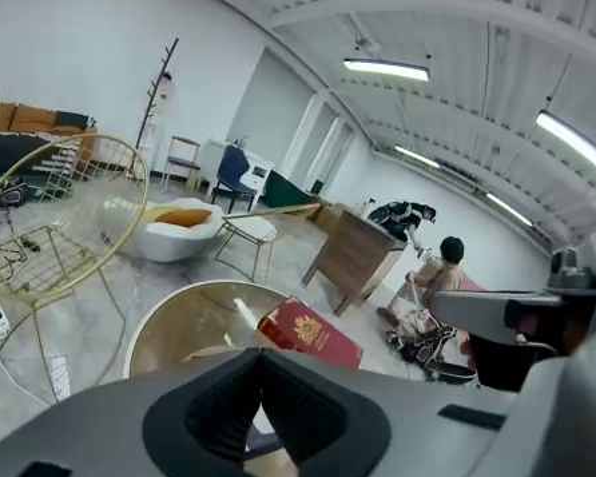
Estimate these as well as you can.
- How much distance lies between the wooden cabinet located at (354, 258) and the point at (365, 72), point to point? No need to be exact. Spell it out.
- Three hundred twenty-nine centimetres
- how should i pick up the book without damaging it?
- grip it firmly by the spine and keep it closed as you lift.
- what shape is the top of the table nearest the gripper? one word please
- round
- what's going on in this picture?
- a gripper is over a small table with a red book on it, in a white-walled room with assorted chairs, a wooden cabinet and a person in the background.
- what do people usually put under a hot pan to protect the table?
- a trivet
